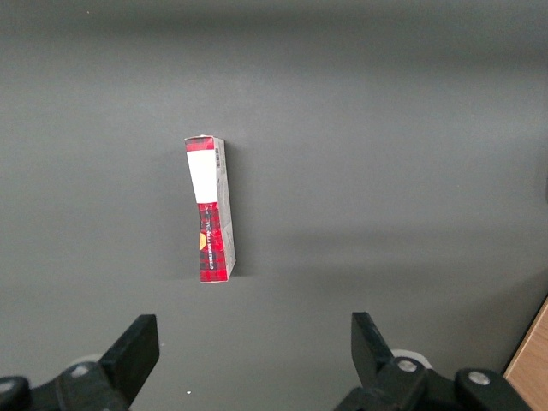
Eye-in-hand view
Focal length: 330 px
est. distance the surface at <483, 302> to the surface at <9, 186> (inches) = 31.8
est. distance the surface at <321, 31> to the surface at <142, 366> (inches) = 19.5
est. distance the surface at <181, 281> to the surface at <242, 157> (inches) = 9.1
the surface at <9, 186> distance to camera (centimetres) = 52.6
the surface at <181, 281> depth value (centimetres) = 56.0
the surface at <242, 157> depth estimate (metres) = 0.519
